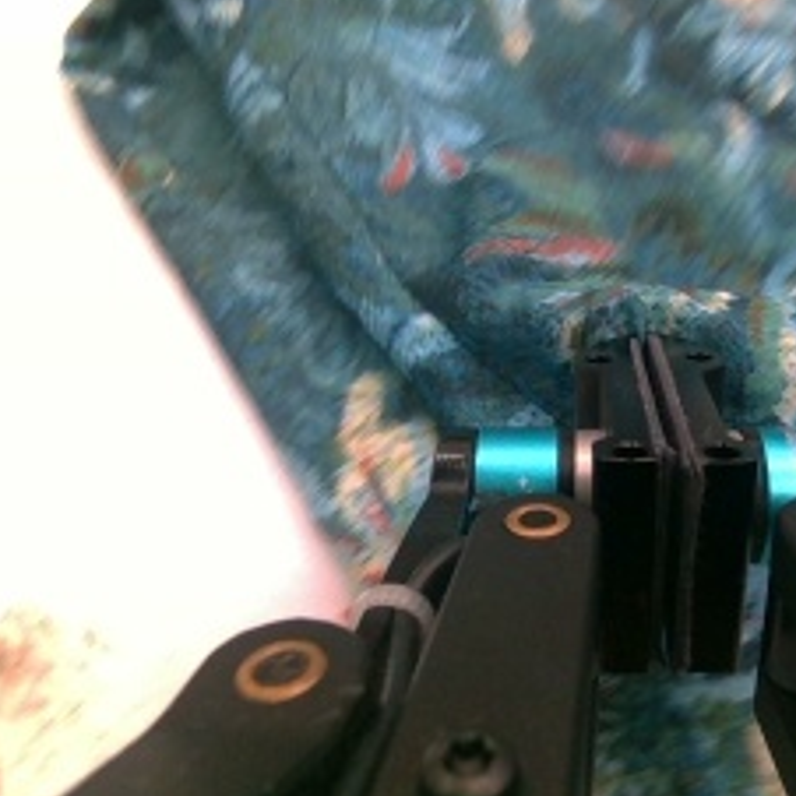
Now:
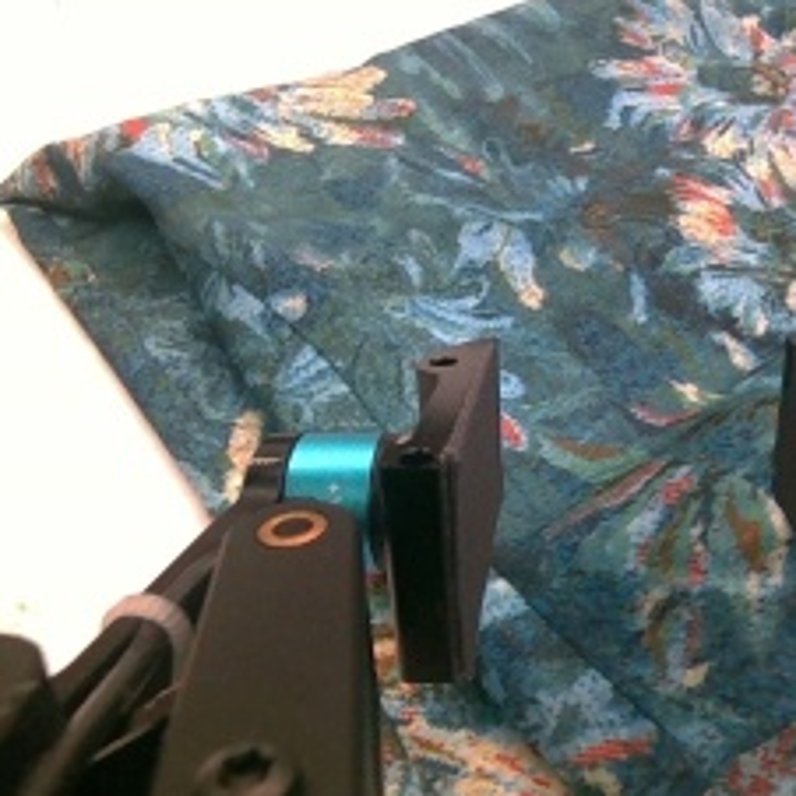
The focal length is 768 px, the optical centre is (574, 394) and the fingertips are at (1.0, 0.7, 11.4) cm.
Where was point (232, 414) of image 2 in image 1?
[344, 378]
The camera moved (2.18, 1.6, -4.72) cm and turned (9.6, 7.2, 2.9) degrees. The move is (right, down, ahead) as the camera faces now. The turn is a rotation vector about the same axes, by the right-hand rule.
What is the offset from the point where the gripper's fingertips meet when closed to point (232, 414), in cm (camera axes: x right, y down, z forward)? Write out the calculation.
Same point in image 1: (344, 378)
Lens distortion: small
With the camera's turn undone = (344, 378) rotated by (-9.6, -7.2, -2.9) degrees = (233, 525)
Shift in y = 525 − 414 = 111 px
Pixels from centre = 525 − 394 = 131 px
Depth = (focal length × move down − pixels from centre × move ahead) ÷ shift = (768 × 1.6 − 131 × (-4.72)) ÷ 111 = (1228.8 − (-618.32)) ÷ 111 = 1847.12 ÷ 111 = 16.6 cm
Right of the camera = (x − centre x) × depth ÷ focal length = (232 − 574) × 16.6 ÷ 768 = -7.4 cm
Down from the camera = (y − centre y) × depth ÷ focal length = (414 − 394) × 16.6 ÷ 768 = 0.4 cm
From the fingertips = (right, down, depth) − fingertips = (-7.4, 0.4, 16.6) − (1.0, 0.7, 11.4) = (-8.4, -0.3, 5.2) cm
Would the fingertips close on that exact spot? no
